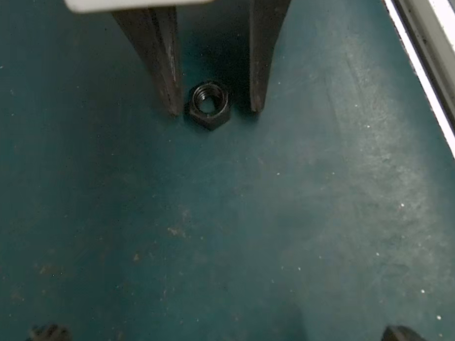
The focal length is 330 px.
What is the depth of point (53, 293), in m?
0.16
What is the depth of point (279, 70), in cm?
17.8
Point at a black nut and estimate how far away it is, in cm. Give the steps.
Position in the image: (212, 91)
Endpoints: (197, 85), (220, 125)
Size in pixels = sqrt((220 - 197)^2 + (125 - 85)^2) = 46 px
True size: about 2.4 cm
Depth = focal length * true size / size in pixels = 330 * 2.4 / 46 = 17.2 cm
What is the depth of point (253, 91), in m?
0.16
